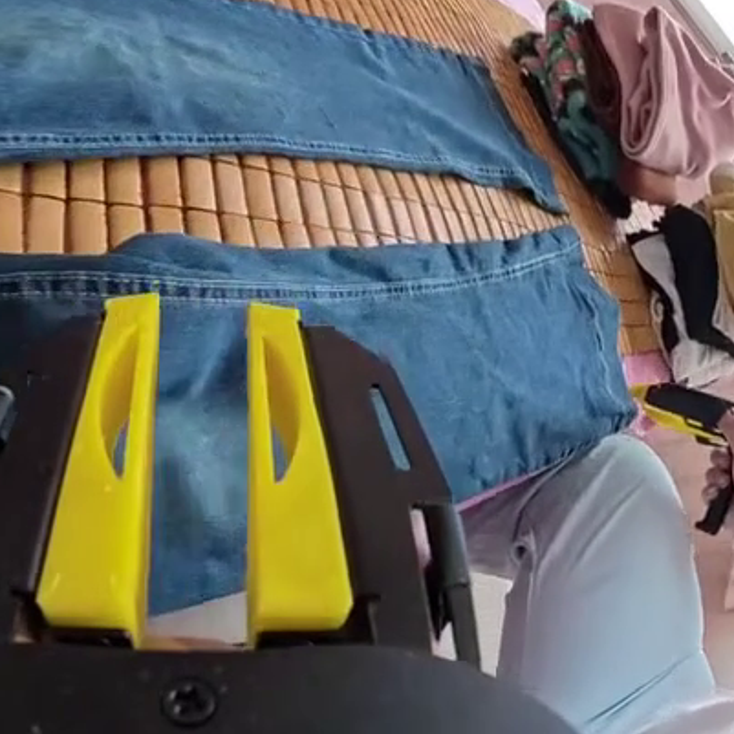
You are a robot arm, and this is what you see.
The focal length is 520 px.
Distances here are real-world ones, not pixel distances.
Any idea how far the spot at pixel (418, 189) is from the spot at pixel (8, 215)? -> 41.0 cm
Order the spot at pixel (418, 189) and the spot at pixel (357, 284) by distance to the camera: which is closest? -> The spot at pixel (357, 284)
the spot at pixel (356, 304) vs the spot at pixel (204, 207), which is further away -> The spot at pixel (356, 304)
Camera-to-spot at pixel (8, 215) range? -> 24.2 cm
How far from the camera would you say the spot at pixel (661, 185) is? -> 90.1 cm
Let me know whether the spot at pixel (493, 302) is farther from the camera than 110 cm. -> No
